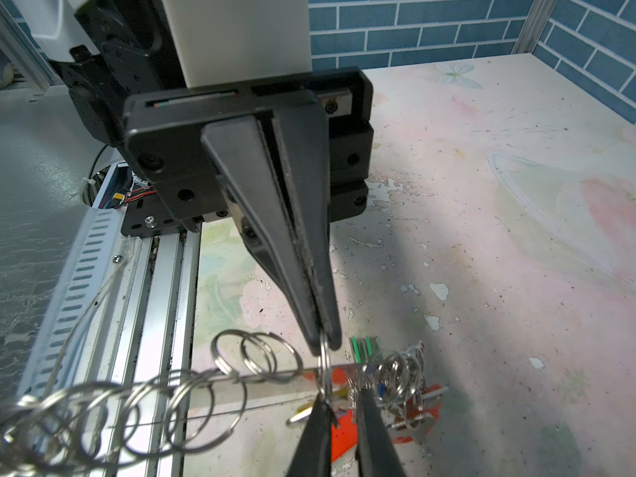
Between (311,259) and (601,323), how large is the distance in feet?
1.079

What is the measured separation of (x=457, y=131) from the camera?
0.430 meters

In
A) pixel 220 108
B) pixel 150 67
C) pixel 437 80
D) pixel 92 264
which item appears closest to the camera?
pixel 220 108

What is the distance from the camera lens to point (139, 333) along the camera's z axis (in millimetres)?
272

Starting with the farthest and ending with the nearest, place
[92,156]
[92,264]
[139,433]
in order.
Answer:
[92,156] → [92,264] → [139,433]

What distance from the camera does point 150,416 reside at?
0.224 meters

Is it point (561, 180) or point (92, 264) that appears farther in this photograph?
point (561, 180)

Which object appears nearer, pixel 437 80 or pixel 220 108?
pixel 220 108

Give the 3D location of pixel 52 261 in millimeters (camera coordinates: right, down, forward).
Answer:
(-286, 24, 318)

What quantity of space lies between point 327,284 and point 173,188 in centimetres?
6.7

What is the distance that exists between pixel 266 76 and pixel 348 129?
38 mm

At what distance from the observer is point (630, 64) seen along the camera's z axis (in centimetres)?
44.3

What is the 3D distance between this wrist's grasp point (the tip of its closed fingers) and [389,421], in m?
0.149

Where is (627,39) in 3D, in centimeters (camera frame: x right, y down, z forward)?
(54.9, -33.2, 44.4)

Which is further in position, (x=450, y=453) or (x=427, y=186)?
(x=427, y=186)

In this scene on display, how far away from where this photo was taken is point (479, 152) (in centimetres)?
39.7

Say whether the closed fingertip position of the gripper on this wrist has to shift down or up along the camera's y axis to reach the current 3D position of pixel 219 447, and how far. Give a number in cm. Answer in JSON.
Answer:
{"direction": "down", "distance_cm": 9.6}

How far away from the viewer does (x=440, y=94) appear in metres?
0.498

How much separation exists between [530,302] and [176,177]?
320 mm

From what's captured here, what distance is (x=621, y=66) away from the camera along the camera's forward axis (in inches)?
17.95

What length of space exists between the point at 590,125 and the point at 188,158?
0.623 meters

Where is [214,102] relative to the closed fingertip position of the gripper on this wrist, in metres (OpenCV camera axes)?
(-0.044, -0.100, 0.012)

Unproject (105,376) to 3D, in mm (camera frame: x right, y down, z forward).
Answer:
(-181, 112, 244)

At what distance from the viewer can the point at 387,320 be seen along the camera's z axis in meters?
0.255

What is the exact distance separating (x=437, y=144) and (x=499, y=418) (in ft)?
1.140

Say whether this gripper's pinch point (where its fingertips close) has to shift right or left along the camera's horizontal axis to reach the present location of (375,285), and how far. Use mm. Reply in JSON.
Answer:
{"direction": "right", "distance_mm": 54}

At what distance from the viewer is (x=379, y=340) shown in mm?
244
